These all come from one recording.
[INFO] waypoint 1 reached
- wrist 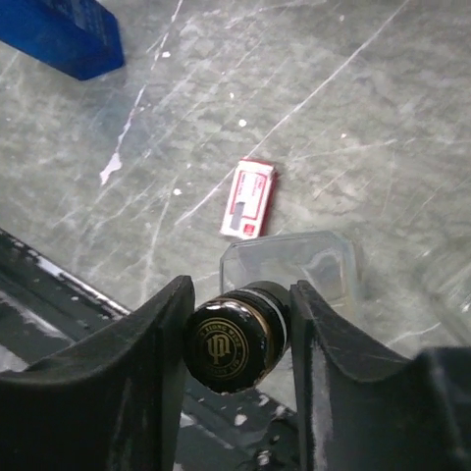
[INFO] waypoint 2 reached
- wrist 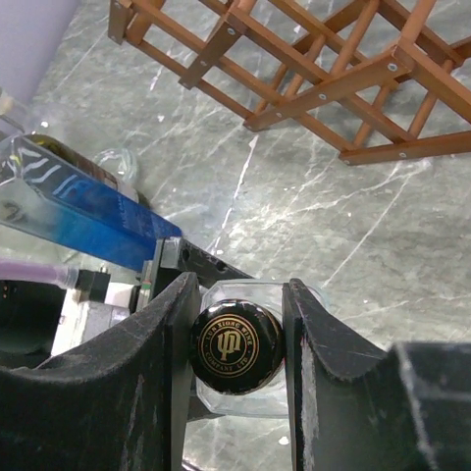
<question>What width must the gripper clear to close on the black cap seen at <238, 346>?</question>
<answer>0.027 metres</answer>
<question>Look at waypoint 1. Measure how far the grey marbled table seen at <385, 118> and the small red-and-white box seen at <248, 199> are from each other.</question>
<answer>0.143 metres</answer>
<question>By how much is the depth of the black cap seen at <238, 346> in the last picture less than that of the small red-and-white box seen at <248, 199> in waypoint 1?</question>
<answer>0.272 metres</answer>
